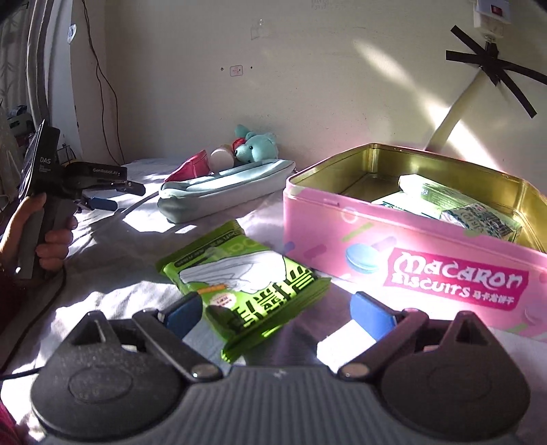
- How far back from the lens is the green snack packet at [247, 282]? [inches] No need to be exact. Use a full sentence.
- In this image, the depth of the green snack packet at [247, 282] is roughly 7 inches.
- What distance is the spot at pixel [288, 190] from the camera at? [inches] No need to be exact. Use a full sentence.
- The spot at pixel [288, 190] has a depth from the camera of 8 inches.
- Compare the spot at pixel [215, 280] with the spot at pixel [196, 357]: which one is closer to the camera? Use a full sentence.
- Measured from the camera, the closer of the spot at pixel [215, 280] and the spot at pixel [196, 357] is the spot at pixel [196, 357].
